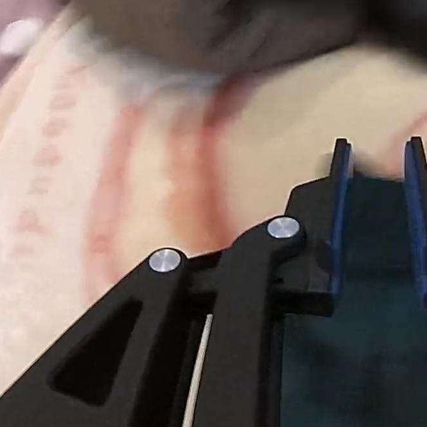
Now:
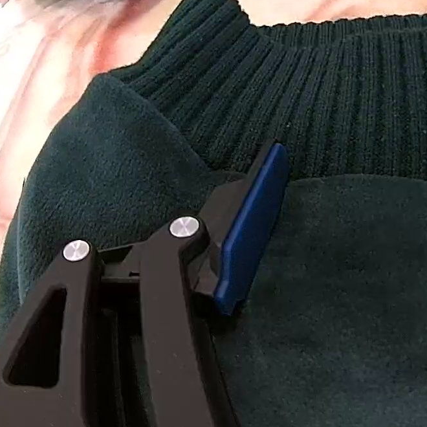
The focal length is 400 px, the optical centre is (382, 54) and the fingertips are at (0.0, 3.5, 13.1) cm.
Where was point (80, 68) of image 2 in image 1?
[182, 165]
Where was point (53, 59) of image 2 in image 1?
[145, 143]
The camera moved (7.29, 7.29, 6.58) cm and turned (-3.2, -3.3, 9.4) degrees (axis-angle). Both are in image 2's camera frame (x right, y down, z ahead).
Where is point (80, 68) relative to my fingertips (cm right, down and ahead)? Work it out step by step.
Same point in image 1: (182, 165)
Lens distortion: too large to triangulate
Depth by eye ≈ 19.1 cm
Right of the camera ≈ -18.3 cm
Down from the camera ≈ 0.9 cm
Offset = (right, down, depth) − fingertips = (-18.3, 0.9, 19.1) − (0.0, 3.5, 13.1) = (-18.3, -2.6, 6.0) cm
Between the fingers? no
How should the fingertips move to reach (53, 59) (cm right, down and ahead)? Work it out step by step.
Same point in image 1: (145, 143)
Lens distortion: too large to triangulate
Depth by eye ≈ 20.1 cm
Right of the camera ≈ -22.2 cm
Down from the camera ≈ 0.4 cm
Offset = (right, down, depth) − fingertips = (-22.2, 0.4, 20.1) − (0.0, 3.5, 13.1) = (-22.2, -3.1, 7.0) cm
Between the fingers? no
